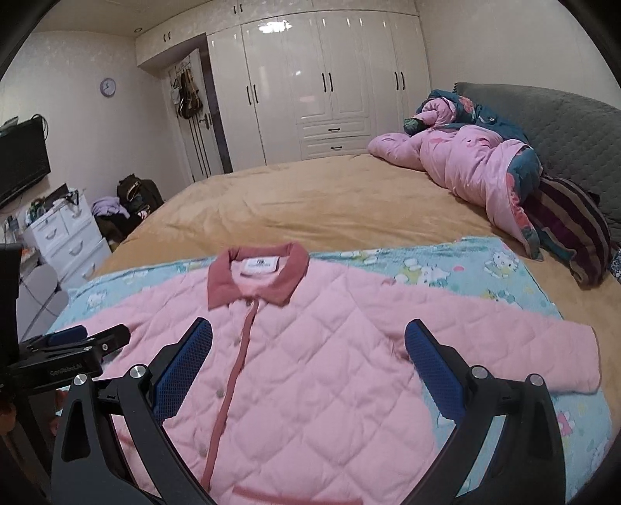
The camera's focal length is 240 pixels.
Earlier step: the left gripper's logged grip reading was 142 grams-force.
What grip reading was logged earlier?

The logged grip reading was 142 grams-force.

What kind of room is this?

It is a bedroom with a large bed and white built-in cupboards.

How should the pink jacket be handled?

Grip the fabric gently and avoid snagging it.

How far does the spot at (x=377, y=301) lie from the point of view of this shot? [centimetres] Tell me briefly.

38.1cm.

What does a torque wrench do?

It tightens a fastener to a specific, measured torque.

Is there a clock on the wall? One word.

Yes

